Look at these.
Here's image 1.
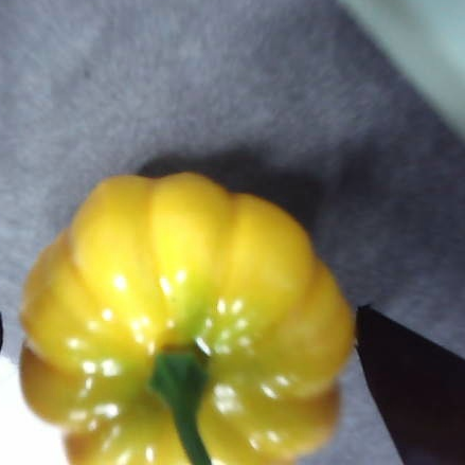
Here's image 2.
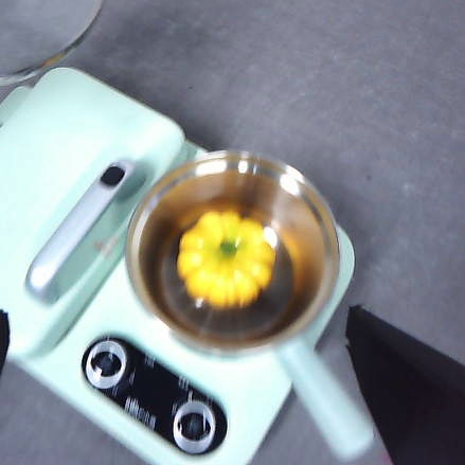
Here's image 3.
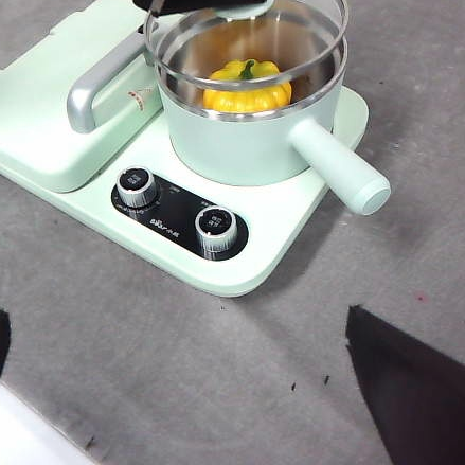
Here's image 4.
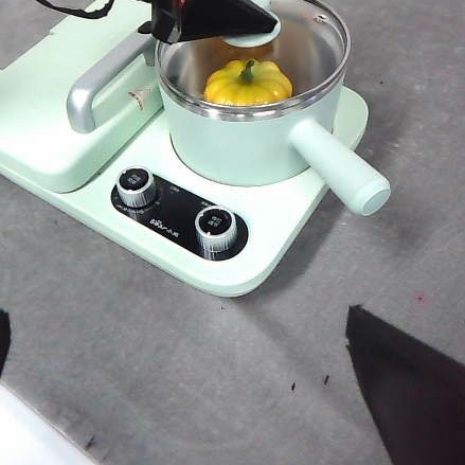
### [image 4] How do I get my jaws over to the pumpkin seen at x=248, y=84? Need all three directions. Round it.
The pumpkin seen at x=248, y=84 is 2 inches right, 1 inch up and 13 inches forward.

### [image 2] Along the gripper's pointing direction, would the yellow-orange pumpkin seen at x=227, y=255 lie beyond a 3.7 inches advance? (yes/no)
Yes.

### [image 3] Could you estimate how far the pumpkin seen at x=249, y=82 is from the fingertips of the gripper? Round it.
11 inches in a straight line.

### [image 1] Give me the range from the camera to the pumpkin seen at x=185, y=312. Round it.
Maybe 4 inches.

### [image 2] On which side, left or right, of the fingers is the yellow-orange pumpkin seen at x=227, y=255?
Should be right.

